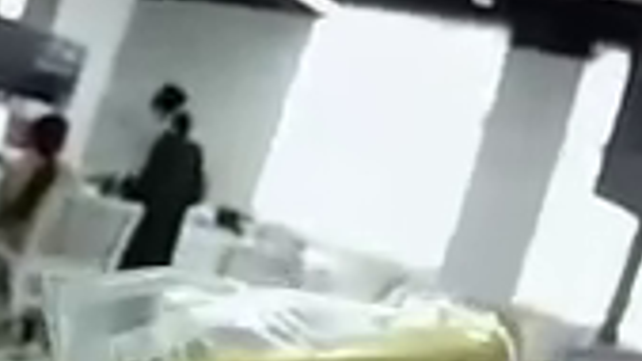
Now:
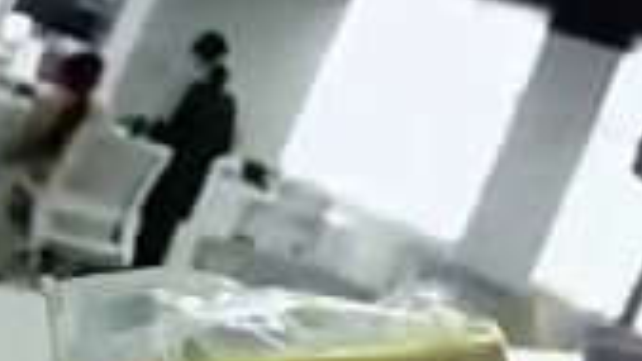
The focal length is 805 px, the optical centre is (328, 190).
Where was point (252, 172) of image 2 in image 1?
[226, 219]
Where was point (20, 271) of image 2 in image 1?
[3, 340]
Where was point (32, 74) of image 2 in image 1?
out of view
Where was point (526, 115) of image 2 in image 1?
[494, 134]
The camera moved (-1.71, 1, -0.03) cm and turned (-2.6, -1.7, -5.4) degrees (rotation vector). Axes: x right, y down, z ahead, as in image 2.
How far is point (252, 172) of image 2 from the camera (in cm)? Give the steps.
Match in image 1: (226, 219)
Lens distortion: small
Corrected for the turn = (226, 219) rotated by (2.6, 1.7, 5.4) degrees = (250, 174)
Parallax in x = 250 - 252 = -2 px, too small to triangulate
Depth by eye ≈ 476.8 cm
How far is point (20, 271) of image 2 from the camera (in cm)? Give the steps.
Match in image 1: (3, 340)
Lens distortion: too large to triangulate
Depth by eye ≈ 301.5 cm
